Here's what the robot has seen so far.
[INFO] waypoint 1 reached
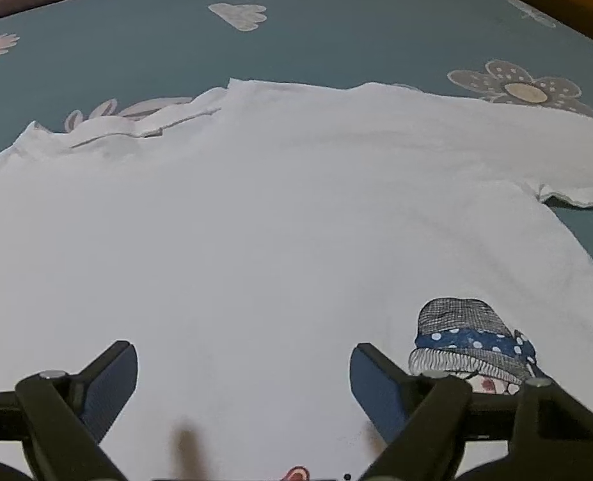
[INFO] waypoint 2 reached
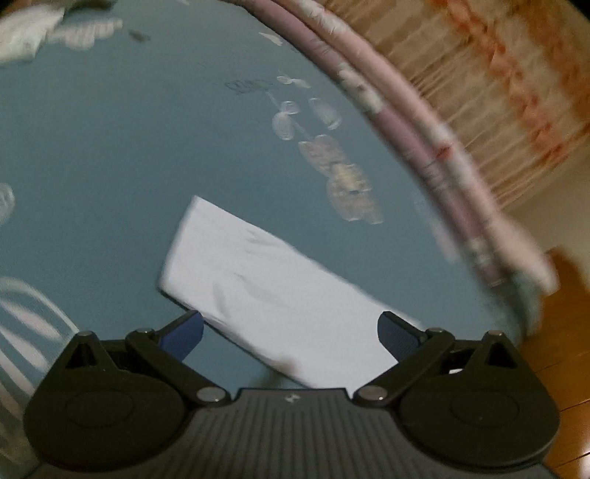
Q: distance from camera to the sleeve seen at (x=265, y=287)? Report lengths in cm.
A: 21.0 centimetres
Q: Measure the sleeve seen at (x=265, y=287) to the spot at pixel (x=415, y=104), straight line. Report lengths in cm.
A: 88.8 centimetres
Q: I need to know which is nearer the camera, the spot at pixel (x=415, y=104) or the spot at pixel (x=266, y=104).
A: the spot at pixel (x=266, y=104)
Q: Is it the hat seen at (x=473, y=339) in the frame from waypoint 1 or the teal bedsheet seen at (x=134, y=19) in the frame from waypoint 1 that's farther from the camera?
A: the teal bedsheet
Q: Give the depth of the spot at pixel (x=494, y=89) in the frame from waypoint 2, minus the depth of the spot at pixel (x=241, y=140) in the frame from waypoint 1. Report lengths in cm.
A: 113.7 centimetres
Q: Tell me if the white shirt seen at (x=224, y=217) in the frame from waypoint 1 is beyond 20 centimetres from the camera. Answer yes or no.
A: yes
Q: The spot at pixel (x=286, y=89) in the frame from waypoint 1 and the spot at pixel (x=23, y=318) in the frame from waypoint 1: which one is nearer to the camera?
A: the spot at pixel (x=23, y=318) in the frame from waypoint 1
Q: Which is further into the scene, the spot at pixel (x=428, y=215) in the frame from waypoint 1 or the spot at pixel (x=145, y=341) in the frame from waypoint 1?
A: the spot at pixel (x=428, y=215) in the frame from waypoint 1
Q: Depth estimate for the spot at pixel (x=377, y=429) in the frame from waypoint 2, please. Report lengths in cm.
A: 4.6 centimetres
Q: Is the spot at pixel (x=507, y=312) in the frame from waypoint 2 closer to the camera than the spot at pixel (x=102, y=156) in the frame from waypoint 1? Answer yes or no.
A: no
